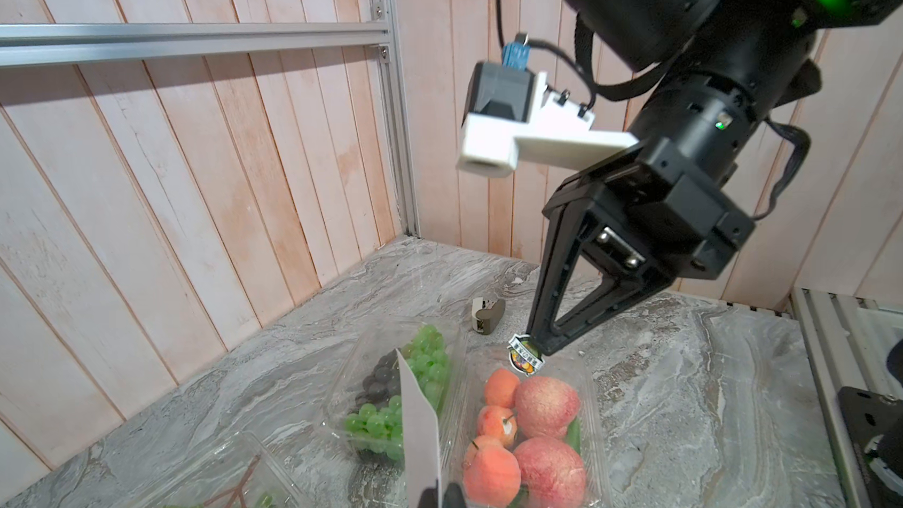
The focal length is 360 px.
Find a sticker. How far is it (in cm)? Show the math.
Position in the image: (527, 359)
Edge pixels: (512, 336), (535, 372)
Span in the image = √((535 - 512)² + (372 - 336)²) = 43 px
Physical span ≈ 2.4 cm
Depth = focal length · physical span / span in the image = 360 · 2.4 / 43 = 20.1 cm
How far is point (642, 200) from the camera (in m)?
0.172
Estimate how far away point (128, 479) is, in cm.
38.8
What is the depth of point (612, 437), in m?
0.372
